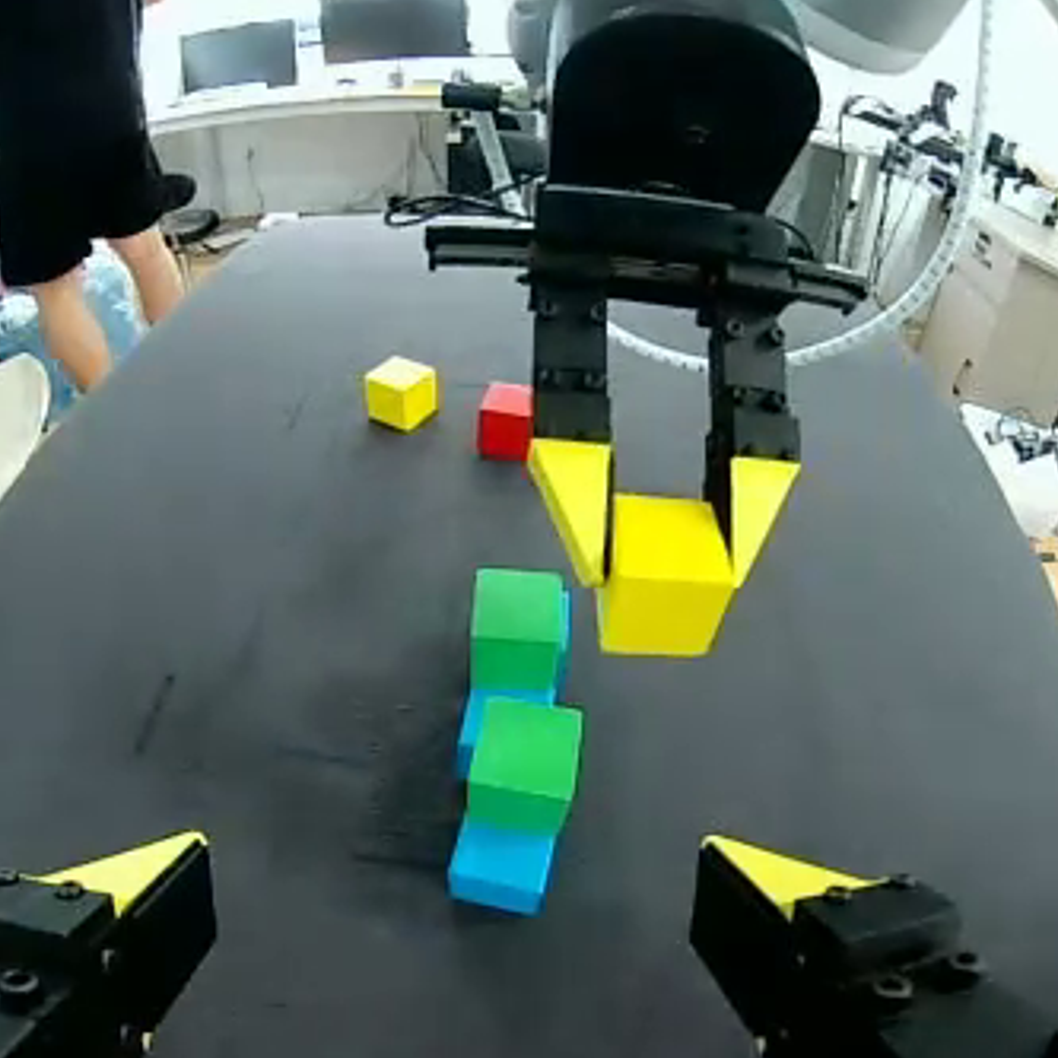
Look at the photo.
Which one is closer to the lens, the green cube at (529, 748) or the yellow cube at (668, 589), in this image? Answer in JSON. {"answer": "yellow cube"}
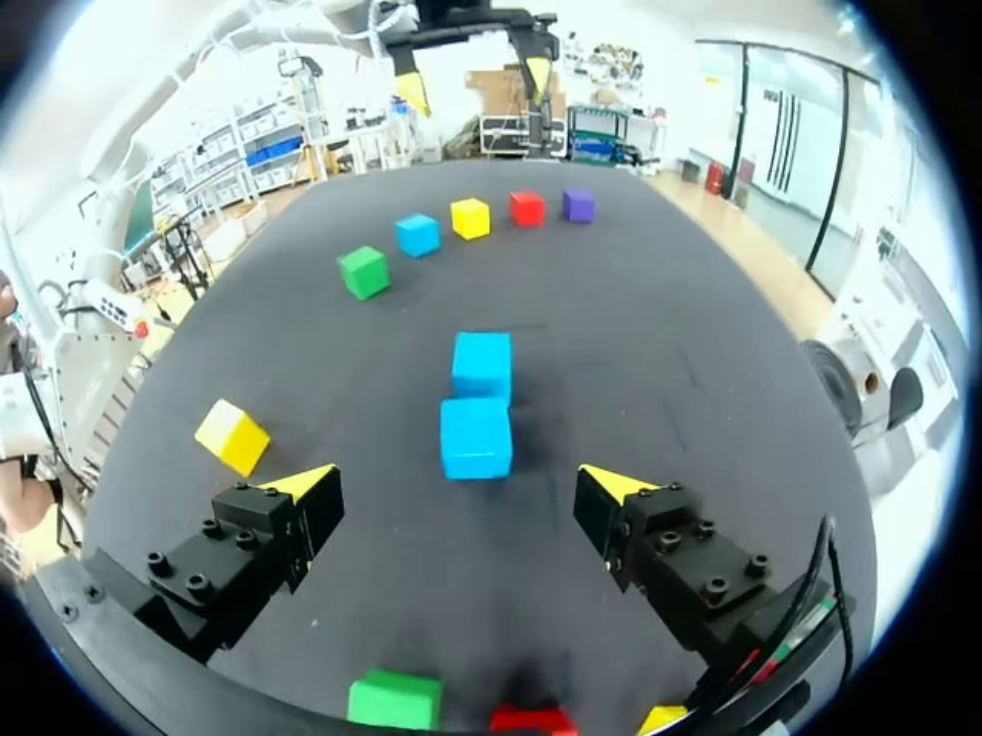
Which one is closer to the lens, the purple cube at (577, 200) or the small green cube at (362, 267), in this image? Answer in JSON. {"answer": "small green cube"}
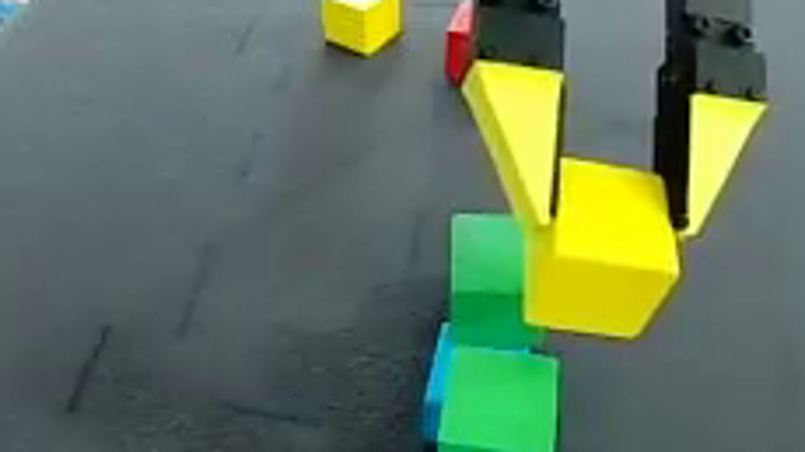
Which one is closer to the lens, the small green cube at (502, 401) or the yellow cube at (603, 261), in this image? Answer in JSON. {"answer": "yellow cube"}
